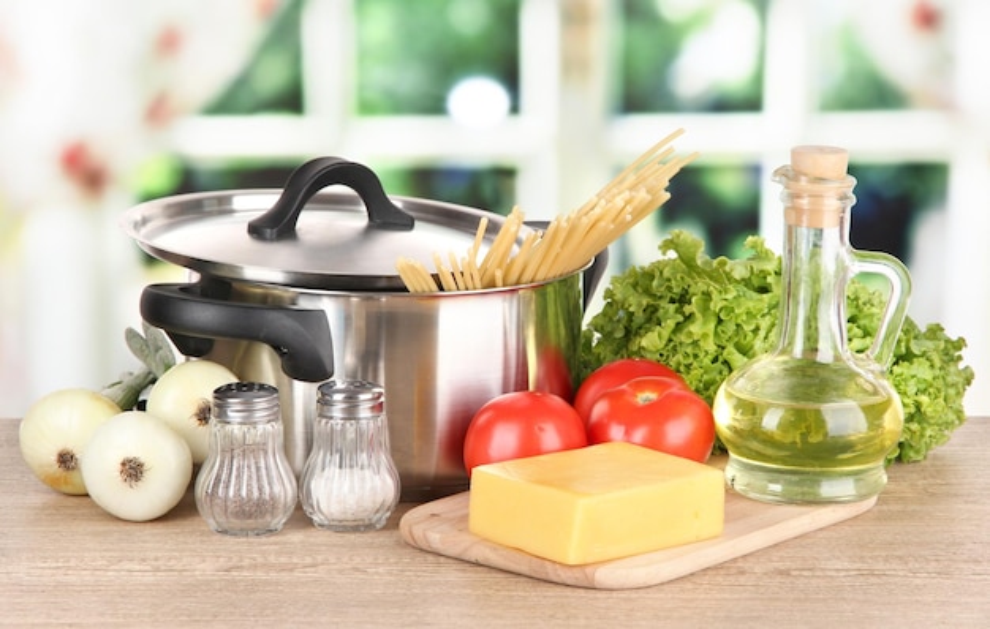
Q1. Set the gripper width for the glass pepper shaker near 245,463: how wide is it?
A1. Around 0.05 m, I'd say.

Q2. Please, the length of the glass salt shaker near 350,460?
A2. around 0.08 m

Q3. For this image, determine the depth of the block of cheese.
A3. The depth is 1.22 m.

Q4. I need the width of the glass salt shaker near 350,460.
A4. The glass salt shaker near 350,460: about 0.05 m.

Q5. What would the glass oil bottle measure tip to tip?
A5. Roughly 0.20 m at its longest.

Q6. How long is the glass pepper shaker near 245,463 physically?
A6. Roughly 0.08 m.

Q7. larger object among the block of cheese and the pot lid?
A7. The pot lid, at its longest.

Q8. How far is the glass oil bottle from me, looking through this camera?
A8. 1.33 m, roughly.

